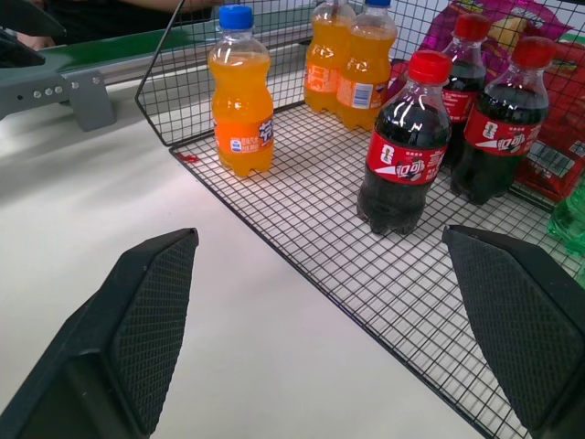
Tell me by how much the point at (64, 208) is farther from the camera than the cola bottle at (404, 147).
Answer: 5.8 cm
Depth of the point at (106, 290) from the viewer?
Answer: 6.8 cm
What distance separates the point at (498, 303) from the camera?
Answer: 7.7 cm
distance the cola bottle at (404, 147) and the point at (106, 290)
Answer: 26.0 cm
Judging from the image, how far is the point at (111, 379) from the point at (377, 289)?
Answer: 25.5 cm
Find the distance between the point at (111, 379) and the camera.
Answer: 5.9 cm
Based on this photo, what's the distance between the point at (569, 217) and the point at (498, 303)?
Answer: 33.5 cm
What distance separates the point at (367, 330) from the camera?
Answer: 26.0 cm
